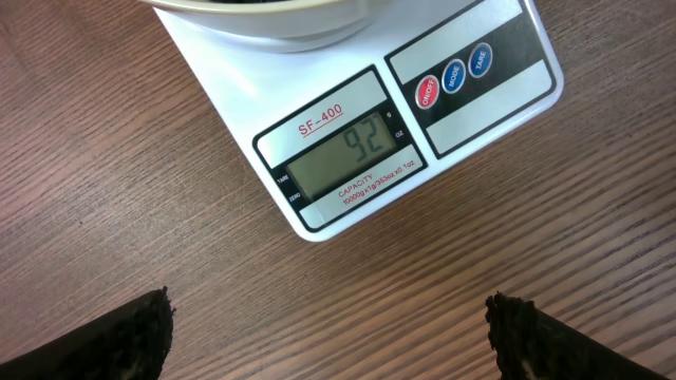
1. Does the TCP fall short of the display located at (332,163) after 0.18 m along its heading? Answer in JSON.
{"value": false}
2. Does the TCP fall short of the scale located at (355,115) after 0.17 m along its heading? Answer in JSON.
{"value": false}
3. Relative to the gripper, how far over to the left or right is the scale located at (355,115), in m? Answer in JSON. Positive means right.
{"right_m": 0.008}
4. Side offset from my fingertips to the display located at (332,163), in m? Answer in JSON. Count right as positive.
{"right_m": -0.003}
